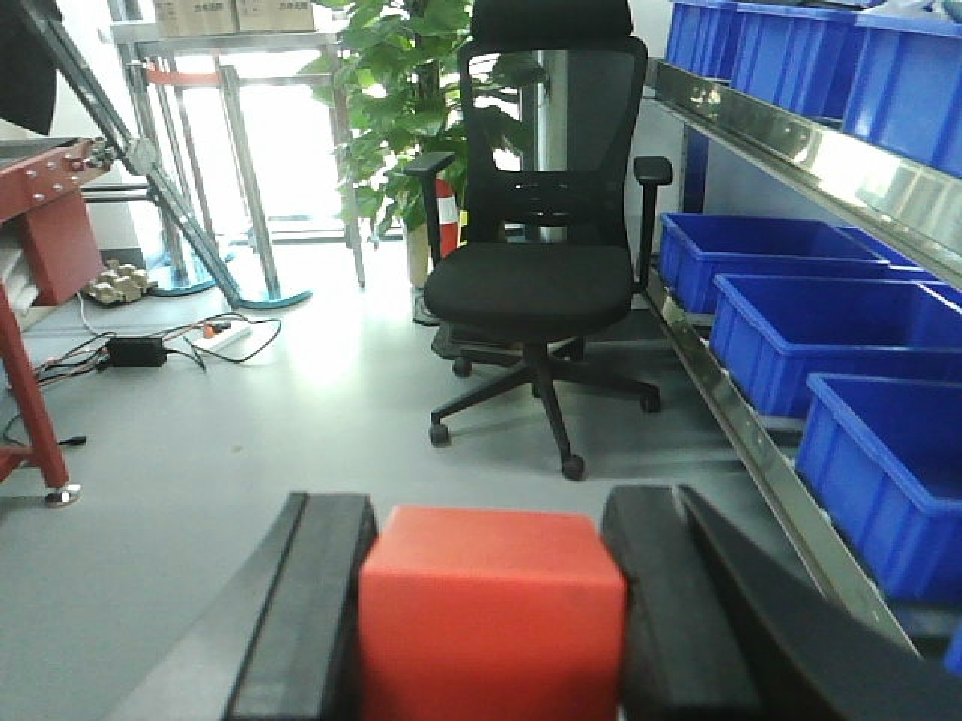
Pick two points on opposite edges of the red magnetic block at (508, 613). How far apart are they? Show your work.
True size ≈ 3.0 cm
Endpoints: (359, 613), (624, 613)
Size in the image = 624 − 359 = 265 px
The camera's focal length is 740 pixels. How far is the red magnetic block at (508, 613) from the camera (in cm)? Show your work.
Distance = focal length × true size / size in the image = 740 × 3.0 / 265 = 8.4 cm
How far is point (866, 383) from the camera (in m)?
1.160
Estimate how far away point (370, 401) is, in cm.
210.3
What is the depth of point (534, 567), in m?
0.088
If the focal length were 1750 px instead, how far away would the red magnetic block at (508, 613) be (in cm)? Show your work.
Distance = focal length × true size / size in the image = 1750 × 3.0 / 265 = 19.8 cm
